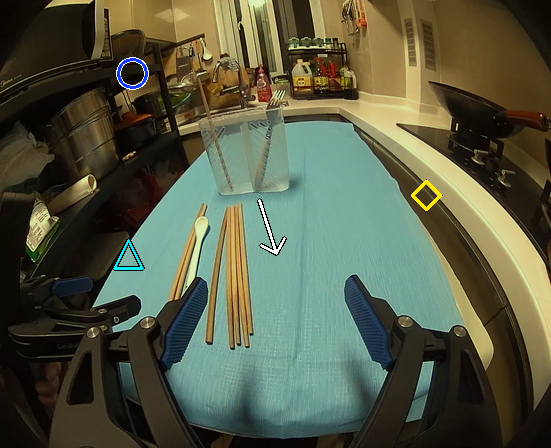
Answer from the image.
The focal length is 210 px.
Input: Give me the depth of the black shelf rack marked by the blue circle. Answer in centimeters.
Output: 49.9 cm.
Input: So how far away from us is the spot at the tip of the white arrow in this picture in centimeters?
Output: 26.9 cm.
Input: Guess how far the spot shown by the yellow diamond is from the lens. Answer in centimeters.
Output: 33.3 cm.
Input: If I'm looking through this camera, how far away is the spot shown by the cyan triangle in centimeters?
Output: 30.5 cm.
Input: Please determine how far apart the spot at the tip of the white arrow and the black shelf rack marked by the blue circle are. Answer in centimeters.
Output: 84.7 cm.
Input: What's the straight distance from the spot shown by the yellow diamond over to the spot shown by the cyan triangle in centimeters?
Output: 56.3 cm.
